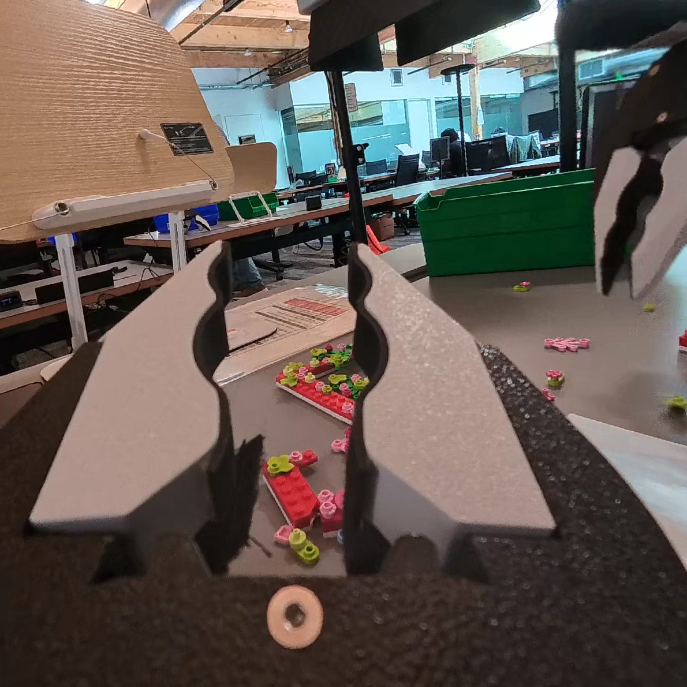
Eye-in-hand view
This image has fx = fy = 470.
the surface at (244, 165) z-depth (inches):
76.4
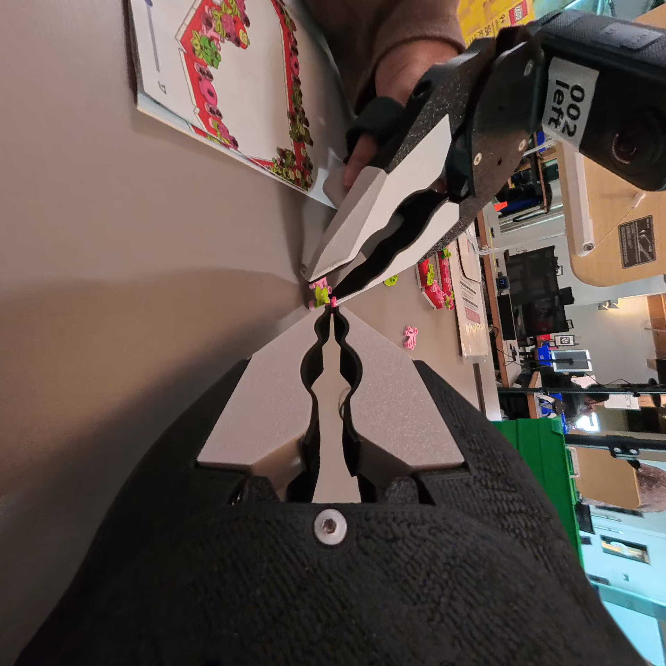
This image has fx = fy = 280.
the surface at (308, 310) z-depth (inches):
6.4
